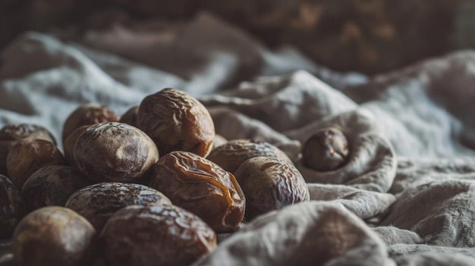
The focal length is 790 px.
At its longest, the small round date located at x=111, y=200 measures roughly 4 centimeters.
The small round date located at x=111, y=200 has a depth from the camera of 29 centimeters.
